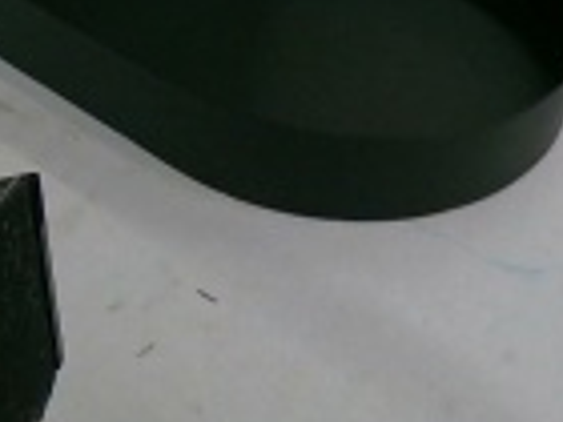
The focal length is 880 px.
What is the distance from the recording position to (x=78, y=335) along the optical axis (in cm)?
20.1

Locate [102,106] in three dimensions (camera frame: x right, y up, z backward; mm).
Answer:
(-49, 29, -246)

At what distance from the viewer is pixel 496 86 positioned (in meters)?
0.277

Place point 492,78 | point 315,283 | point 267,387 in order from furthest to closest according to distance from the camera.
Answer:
1. point 492,78
2. point 315,283
3. point 267,387

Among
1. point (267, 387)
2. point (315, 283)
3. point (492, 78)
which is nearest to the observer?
point (267, 387)

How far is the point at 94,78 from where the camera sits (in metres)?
0.240

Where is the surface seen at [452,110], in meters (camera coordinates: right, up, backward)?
(0.052, 0.030, -0.267)

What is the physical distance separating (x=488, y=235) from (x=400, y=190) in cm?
2.9

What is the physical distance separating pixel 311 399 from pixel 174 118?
0.269 feet

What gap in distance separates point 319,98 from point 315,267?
0.065m

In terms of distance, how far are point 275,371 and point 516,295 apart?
0.067m

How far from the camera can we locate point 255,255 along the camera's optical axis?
222mm

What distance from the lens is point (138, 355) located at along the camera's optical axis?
199 millimetres

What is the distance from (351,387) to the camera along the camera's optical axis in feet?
0.647

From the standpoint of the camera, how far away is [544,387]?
0.660 feet

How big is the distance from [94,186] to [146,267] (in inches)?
1.23

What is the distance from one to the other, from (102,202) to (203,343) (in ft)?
0.170

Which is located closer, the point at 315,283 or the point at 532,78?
the point at 315,283

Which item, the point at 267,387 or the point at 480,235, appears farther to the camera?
the point at 480,235

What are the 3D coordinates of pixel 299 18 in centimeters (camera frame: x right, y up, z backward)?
(0.6, 6.3, -29.3)

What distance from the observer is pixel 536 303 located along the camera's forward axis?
0.218 meters

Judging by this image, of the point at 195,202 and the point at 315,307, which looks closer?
the point at 315,307

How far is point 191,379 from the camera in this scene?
0.195 meters
